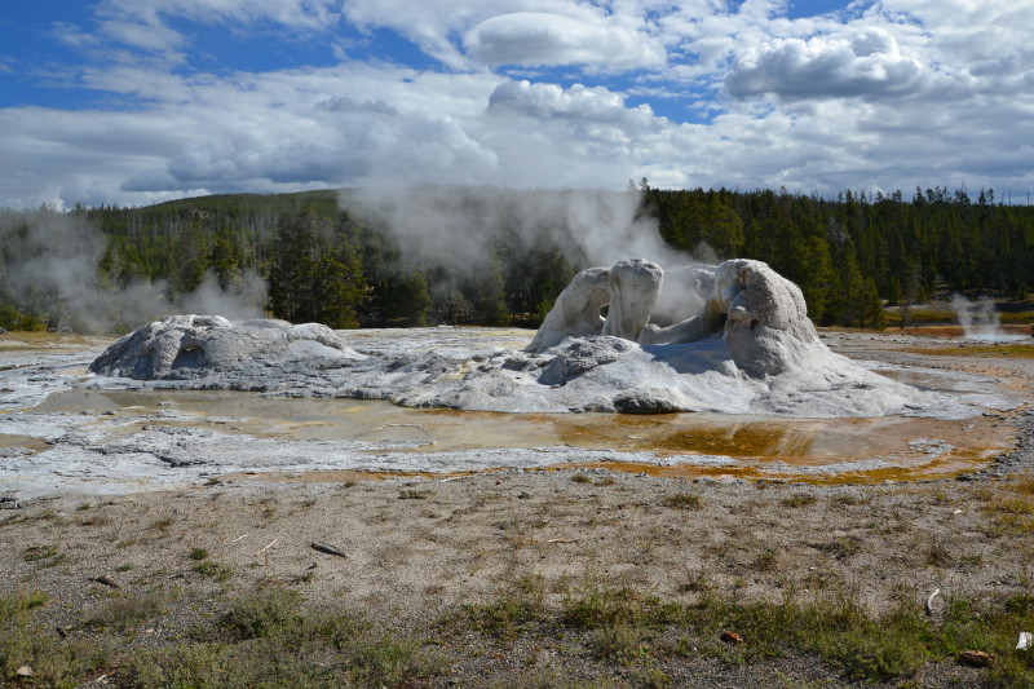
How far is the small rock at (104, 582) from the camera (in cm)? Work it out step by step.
Edges: (92, 577), (119, 587)
Actual span ≈ 20.9 cm
Span in the image = √((119 − 92)² + (587 − 577)²) = 29 px
Focal length ≈ 760 px
Depth = focal length × actual span / span in the image = 760 × 20.9 / 29 = 547.7 cm
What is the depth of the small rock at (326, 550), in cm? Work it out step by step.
Edges: (310, 543), (346, 555)
Actual span ≈ 30.7 cm
Span in the image = √((346 − 310)² + (555 − 543)²) = 38 px
Depth = focal length × actual span / span in the image = 760 × 30.7 / 38 = 614.0 cm
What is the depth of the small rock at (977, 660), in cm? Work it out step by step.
Edges: (957, 655), (993, 661)
Actual span ≈ 19.2 cm
Span in the image = √((993 − 957)² + (661 − 655)²) = 36 px
Depth = focal length × actual span / span in the image = 760 × 19.2 / 36 = 405.3 cm
